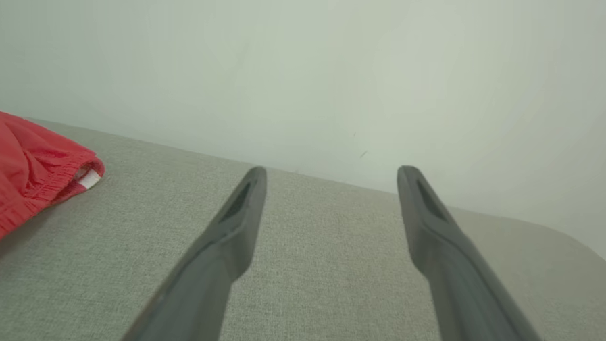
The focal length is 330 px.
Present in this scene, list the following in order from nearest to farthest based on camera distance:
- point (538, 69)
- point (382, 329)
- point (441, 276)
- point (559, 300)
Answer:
point (441, 276)
point (382, 329)
point (559, 300)
point (538, 69)

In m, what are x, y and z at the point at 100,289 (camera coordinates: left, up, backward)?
(0.143, -0.085, -0.242)

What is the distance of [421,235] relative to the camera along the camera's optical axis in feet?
0.271

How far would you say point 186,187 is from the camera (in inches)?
14.95

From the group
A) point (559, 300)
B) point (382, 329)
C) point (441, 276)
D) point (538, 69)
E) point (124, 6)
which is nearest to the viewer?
point (441, 276)

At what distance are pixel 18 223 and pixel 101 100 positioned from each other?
1.329 feet

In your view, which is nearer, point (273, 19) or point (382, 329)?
point (382, 329)

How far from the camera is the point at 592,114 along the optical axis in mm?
672

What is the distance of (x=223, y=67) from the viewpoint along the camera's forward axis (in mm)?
574

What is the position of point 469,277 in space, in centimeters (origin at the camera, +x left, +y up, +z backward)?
(-3.6, -2.3, -6.7)

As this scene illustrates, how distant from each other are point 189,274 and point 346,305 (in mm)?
241

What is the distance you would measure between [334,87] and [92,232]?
17.48 inches

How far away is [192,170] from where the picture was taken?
0.421 m

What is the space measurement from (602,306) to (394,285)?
323 millimetres

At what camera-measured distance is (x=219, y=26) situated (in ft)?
1.793

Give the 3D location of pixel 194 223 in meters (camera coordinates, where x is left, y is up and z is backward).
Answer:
(0.104, -0.052, -0.326)

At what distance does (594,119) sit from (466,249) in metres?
0.876

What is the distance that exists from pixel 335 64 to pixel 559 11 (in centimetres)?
44.4

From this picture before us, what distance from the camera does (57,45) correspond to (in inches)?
21.26

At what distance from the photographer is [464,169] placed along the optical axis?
0.700 meters

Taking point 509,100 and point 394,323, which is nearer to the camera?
point 394,323

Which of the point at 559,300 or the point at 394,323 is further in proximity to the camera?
the point at 559,300

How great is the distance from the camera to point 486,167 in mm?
705
